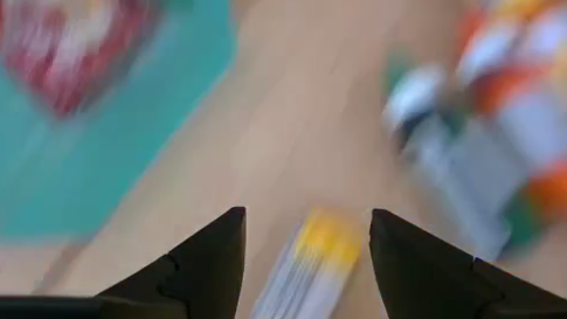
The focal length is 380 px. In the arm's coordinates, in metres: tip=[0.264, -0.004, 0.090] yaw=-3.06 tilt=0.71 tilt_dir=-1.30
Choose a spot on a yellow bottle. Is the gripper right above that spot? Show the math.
Yellow bottle: at (303, 283)
Spot straight below the gripper: (319, 251)
Gap right in the image ≈ -0.008 m
Gap up in the image ≈ -0.014 m
Image right, in the arm's axes = (cos(yaw), sin(yaw)) = (cos(-3.06), sin(-3.06)) = (-0.997, -0.082)
Image up, in the arm's axes = (-sin(yaw), cos(yaw)) = (0.082, -0.997)
Move = gap right × image right + gap up × image up = -0.008 × (-0.997, -0.082) + (-0.014) × (0.082, -0.997) = (0.007, 0.015) m
Goal = tip + move = (0.264, -0.004) + (0.007, 0.015) = (0.271, 0.011) m
Distance to move = √(0.007² + 0.015²) = 0.017 m
Lined up (within 0.02 m)? 0.017 < 0.02, so yes
